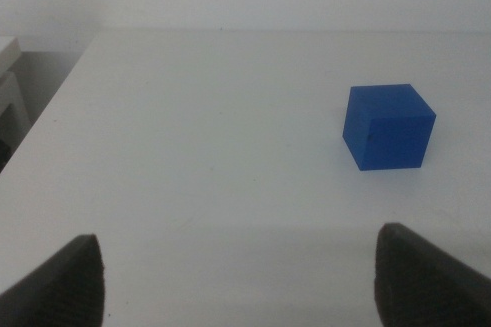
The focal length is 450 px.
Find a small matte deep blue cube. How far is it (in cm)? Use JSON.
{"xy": [390, 118], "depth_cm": 33.6}
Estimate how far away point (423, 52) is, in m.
0.556
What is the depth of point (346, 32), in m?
0.613
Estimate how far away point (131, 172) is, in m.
0.369
